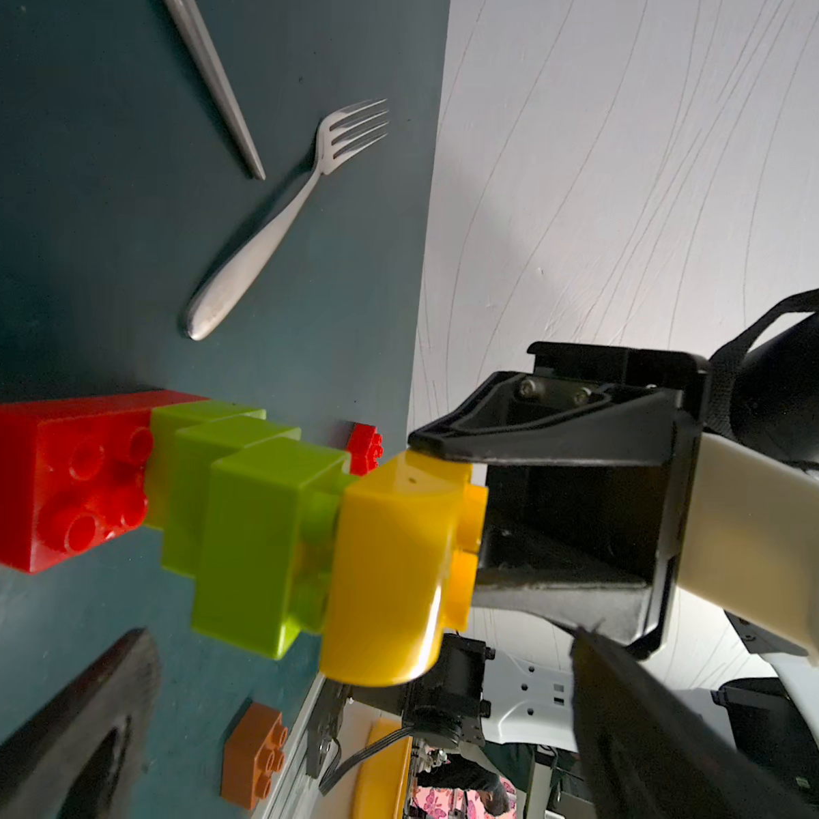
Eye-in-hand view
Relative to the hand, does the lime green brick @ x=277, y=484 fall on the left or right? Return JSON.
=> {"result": "left"}
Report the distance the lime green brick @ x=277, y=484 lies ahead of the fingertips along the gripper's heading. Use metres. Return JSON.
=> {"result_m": 0.007}
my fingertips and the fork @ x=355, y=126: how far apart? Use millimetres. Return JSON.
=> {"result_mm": 282}
